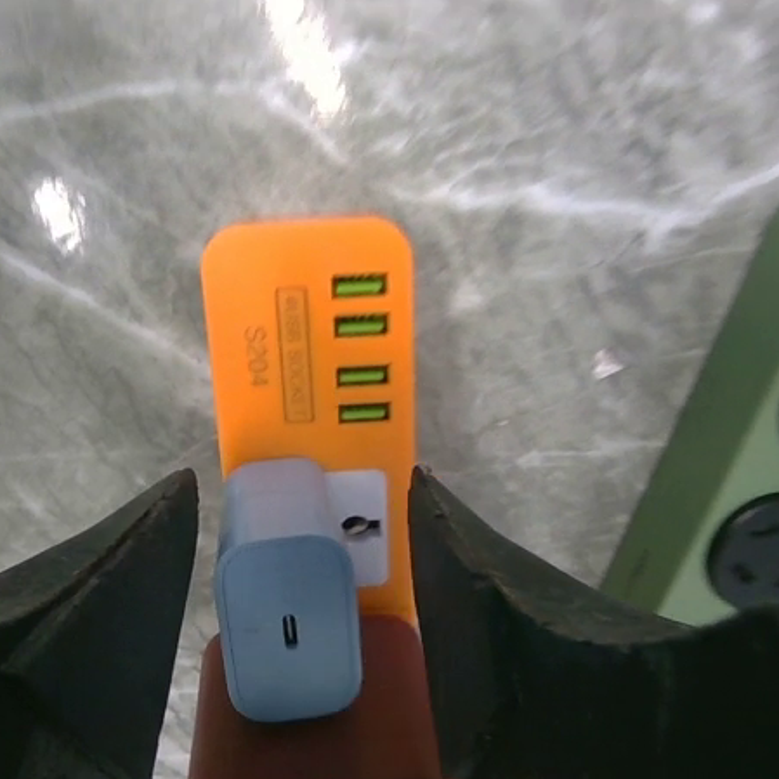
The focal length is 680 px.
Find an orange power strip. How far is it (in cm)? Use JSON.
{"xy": [307, 301], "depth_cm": 15.8}
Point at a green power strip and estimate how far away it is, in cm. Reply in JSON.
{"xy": [752, 509], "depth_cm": 17.9}
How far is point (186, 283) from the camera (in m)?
0.19
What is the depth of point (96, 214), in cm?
18.0
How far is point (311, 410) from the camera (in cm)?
16.7
